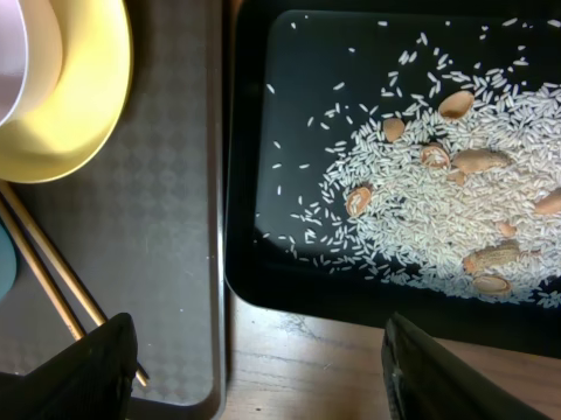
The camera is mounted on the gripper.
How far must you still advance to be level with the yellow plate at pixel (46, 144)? The yellow plate at pixel (46, 144): 0.196 m.
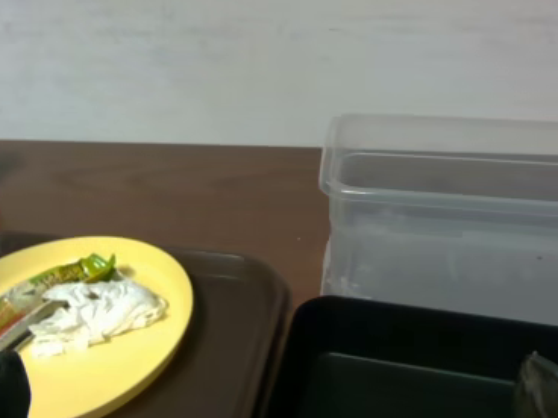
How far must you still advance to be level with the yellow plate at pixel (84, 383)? The yellow plate at pixel (84, 383): 0.156 m.
